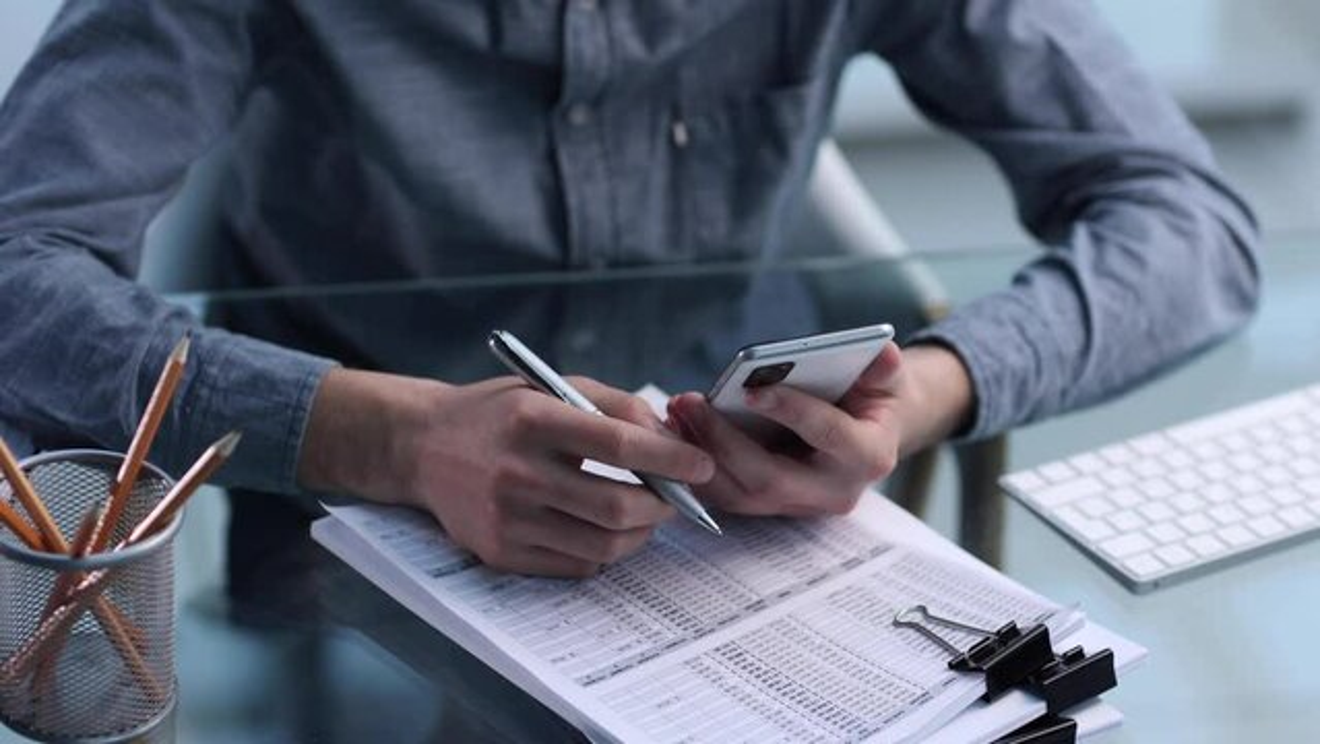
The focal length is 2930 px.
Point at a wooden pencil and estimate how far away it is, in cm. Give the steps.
Pixel: (141, 443)
Opposite edges: (96, 550), (186, 337)
Span in pixels = √((186 − 96)² + (550 − 337)²) = 231 px
Physical span ≈ 8.9 cm
Distance = focal length × physical span / span in pixels = 2930 × 8.9 / 231 = 112.9 cm
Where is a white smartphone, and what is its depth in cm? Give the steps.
Pixel: (796, 370)
Opposite edges: (711, 404), (893, 333)
Span in pixels = √((893 − 711)² + (404 − 333)²) = 195 px
Physical span ≈ 8.1 cm
Distance = focal length × physical span / span in pixels = 2930 × 8.1 / 195 = 121.7 cm
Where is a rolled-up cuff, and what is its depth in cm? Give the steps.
Pixel: (244, 408)
Opposite edges: (222, 484), (263, 342)
Span in pixels = √((263 − 222)² + (484 − 342)²) = 148 px
Physical span ≈ 6.6 cm
Distance = focal length × physical span / span in pixels = 2930 × 6.6 / 148 = 130.7 cm
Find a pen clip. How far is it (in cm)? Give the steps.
Pixel: (521, 366)
Opposite edges: (486, 339), (571, 404)
Span in pixels = √((571 − 486)² + (404 − 339)²) = 107 px
Physical span ≈ 4.5 cm
Distance = focal length × physical span / span in pixels = 2930 × 4.5 / 107 = 123.2 cm
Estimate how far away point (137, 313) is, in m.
1.325
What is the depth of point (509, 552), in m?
1.216
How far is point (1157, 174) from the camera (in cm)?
156.1
